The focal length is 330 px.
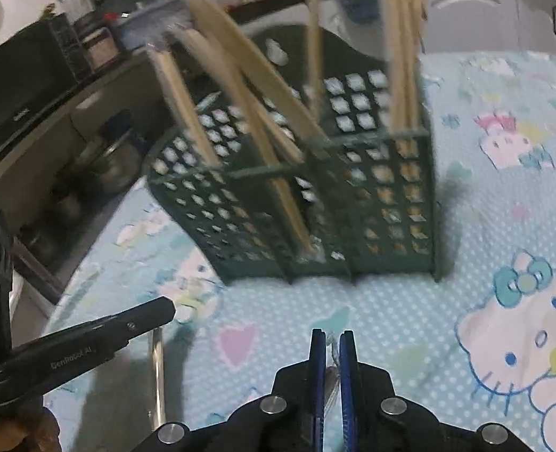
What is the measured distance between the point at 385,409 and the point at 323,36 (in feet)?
0.646

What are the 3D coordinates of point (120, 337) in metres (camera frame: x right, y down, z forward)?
(-0.099, 0.064, 0.175)

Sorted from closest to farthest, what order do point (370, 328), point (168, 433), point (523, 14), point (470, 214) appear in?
point (168, 433)
point (370, 328)
point (470, 214)
point (523, 14)

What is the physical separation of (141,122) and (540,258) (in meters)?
1.576

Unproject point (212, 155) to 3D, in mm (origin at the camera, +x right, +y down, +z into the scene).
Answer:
(-52, -55, 248)

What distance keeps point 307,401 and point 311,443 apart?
0.050ft

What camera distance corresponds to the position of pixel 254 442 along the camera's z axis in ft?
0.203

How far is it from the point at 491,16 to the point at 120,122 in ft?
4.670

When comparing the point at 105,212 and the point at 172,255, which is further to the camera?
the point at 105,212

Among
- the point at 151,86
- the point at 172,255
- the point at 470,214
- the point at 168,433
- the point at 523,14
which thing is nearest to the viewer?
the point at 168,433

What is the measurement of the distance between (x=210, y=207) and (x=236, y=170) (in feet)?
0.114

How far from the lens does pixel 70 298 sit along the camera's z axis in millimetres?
372

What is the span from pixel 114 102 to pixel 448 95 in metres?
1.382

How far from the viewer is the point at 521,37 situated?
83.5 cm

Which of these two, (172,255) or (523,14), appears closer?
(172,255)

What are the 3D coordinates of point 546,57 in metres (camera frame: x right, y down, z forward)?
(0.453, -0.325, 0.376)

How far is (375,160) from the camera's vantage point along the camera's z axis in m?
0.150

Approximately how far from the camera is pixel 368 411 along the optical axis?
0.072m

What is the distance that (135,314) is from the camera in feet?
0.650

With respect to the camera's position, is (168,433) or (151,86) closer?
(168,433)

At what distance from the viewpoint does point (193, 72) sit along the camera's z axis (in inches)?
57.61

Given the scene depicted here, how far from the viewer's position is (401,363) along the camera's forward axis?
0.162 meters

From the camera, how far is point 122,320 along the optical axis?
0.186 metres
